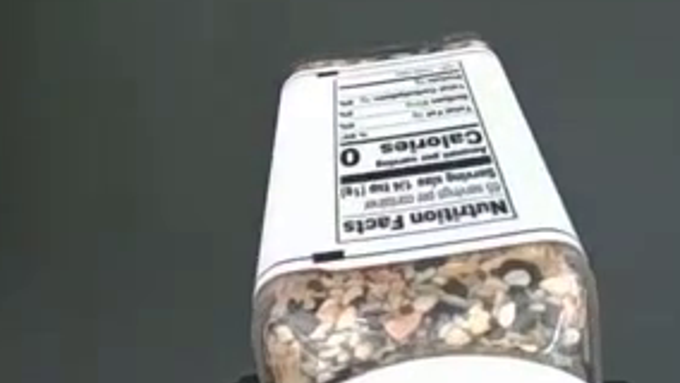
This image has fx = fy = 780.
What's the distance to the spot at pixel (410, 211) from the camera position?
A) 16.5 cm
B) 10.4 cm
B
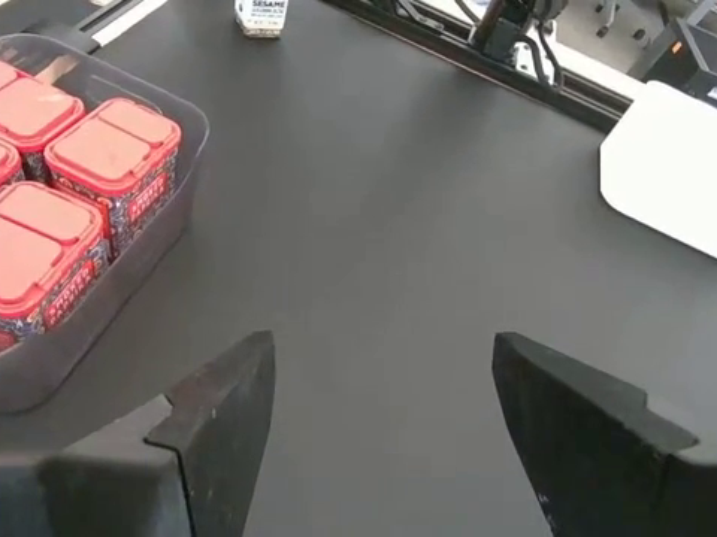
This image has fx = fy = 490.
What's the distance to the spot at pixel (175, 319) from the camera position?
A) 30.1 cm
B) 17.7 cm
A
